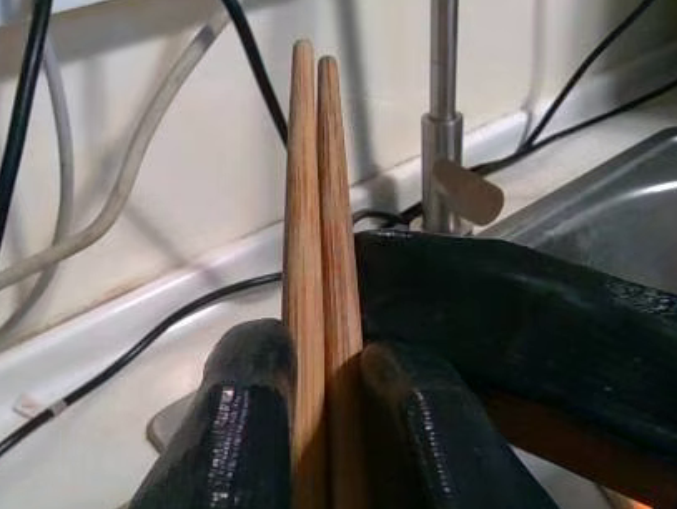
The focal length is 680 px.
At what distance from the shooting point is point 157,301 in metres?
0.42

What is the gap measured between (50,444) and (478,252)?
310 mm

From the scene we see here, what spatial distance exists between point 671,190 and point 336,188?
0.50 m

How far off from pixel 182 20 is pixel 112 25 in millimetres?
42

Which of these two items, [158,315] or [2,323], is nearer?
[2,323]

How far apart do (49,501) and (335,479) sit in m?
0.28

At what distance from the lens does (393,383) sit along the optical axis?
0.09m

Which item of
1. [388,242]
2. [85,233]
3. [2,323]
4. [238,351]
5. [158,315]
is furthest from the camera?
[158,315]

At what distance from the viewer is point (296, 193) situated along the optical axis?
0.13 meters

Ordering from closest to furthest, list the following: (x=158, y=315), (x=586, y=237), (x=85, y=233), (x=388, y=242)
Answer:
(x=388, y=242), (x=85, y=233), (x=158, y=315), (x=586, y=237)

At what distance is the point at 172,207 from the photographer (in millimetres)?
414

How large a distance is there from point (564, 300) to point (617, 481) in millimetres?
30

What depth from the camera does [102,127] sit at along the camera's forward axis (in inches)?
14.33

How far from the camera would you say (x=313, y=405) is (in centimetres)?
9.8

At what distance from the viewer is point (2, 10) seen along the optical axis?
0.29 meters

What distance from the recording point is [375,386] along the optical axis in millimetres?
91

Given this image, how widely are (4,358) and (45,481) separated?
8.0 centimetres

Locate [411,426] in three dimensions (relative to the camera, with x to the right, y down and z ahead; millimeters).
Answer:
(8, 19, 73)

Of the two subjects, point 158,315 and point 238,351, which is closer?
point 238,351

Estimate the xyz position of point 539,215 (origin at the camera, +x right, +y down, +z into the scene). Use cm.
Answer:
(14.8, -2.7, 52.0)

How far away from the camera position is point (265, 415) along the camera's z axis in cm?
7.4

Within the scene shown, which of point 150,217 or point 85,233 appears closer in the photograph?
point 85,233

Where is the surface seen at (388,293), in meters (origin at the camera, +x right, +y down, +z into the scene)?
(0.009, 0.007, 0.118)
